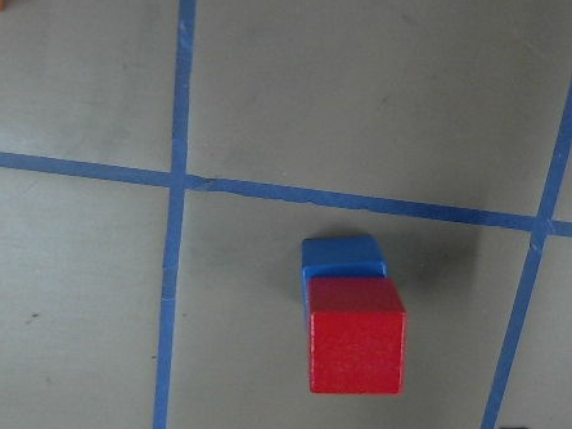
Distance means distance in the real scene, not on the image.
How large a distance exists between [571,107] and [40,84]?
1.065ft

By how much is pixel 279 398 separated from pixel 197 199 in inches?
6.17

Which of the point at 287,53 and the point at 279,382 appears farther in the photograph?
the point at 279,382

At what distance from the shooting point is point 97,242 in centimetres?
39.5

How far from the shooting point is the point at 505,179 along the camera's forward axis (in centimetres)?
38.1

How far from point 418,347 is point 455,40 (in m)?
0.20

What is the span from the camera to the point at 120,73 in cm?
36.5

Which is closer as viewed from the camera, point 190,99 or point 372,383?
point 372,383

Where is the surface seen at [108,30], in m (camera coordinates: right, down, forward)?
(-0.106, -0.111, 0.358)

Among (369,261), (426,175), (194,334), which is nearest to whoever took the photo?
(369,261)

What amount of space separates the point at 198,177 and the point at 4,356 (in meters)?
0.20

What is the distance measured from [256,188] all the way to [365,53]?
0.348 ft

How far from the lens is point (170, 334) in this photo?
16.26 inches

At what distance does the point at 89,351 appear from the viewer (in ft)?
1.37

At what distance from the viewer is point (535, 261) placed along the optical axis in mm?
396

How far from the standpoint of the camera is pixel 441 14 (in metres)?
0.35

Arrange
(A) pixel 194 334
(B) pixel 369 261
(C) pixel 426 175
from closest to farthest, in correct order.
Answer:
(B) pixel 369 261
(C) pixel 426 175
(A) pixel 194 334

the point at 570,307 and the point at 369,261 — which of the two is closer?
the point at 369,261

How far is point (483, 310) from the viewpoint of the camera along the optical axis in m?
0.41

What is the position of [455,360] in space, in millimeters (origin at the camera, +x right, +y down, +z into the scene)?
(118, 101, 416)

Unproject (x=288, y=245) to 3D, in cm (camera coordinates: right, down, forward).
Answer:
(0.2, 2.1, 39.5)

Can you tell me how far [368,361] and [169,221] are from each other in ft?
0.53

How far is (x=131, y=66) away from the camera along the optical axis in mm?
364
